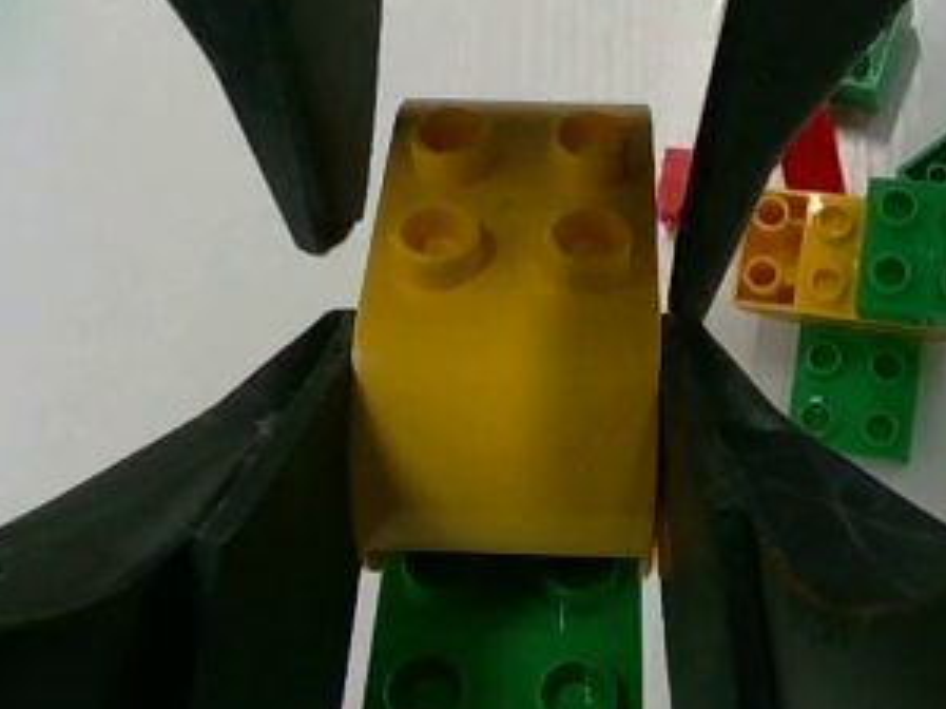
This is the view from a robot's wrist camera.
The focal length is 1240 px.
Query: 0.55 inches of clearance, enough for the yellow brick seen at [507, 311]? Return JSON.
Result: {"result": false}
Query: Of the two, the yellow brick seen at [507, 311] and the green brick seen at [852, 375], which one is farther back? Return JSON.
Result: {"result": "green brick"}
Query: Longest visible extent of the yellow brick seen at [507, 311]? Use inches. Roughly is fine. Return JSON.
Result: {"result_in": 2}
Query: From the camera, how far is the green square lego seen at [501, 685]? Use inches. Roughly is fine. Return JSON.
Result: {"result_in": 5}
